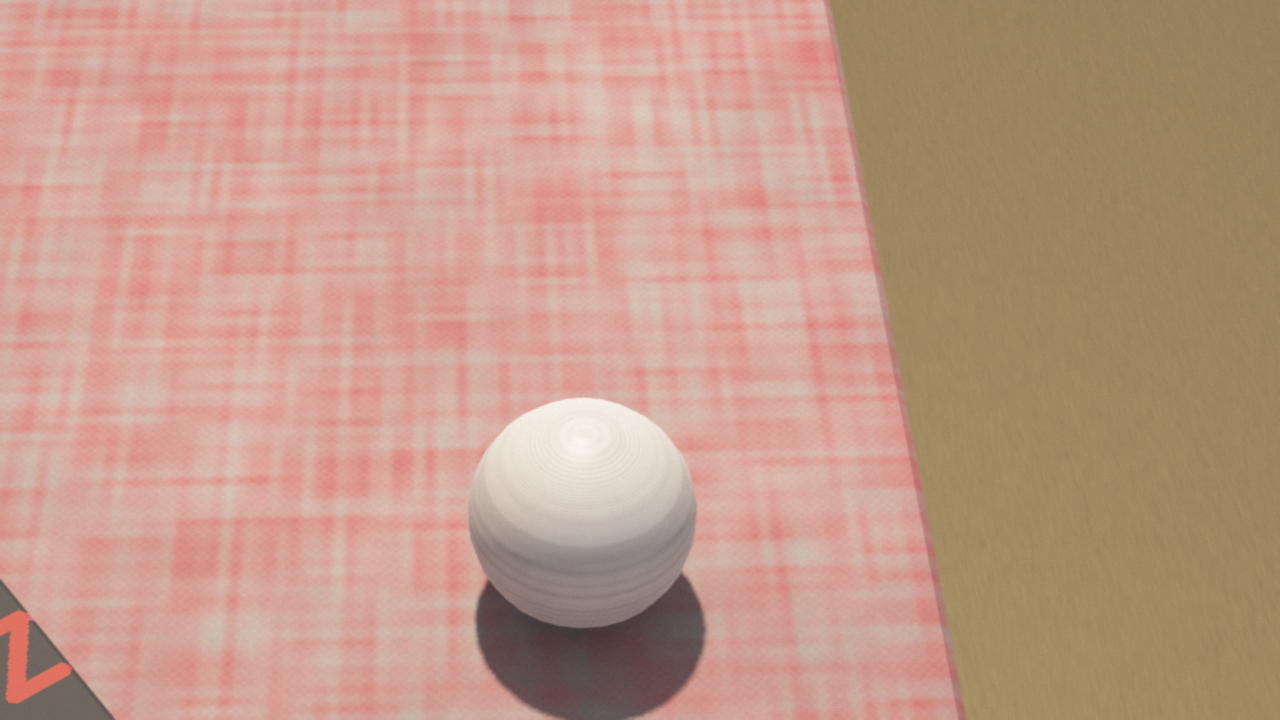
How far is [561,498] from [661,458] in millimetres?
21

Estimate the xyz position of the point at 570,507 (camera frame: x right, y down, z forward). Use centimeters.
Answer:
(-1.2, 2.6, 43.3)

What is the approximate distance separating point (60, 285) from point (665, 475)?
158mm

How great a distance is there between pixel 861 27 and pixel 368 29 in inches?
42.33

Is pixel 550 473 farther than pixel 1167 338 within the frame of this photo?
No

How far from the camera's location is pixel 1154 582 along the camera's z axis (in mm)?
1296

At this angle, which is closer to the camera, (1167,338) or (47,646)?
(47,646)

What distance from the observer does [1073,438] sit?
136.9cm

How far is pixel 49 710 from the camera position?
1.129ft

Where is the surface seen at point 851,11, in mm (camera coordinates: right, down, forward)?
(144, -237, 1648)

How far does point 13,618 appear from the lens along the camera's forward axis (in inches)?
14.00

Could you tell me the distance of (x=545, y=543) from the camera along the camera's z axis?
1.424 feet

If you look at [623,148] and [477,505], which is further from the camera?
[623,148]

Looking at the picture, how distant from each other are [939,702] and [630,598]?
62 mm

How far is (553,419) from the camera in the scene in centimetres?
44.3

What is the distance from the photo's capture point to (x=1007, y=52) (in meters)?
1.622

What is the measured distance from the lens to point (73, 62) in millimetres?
579
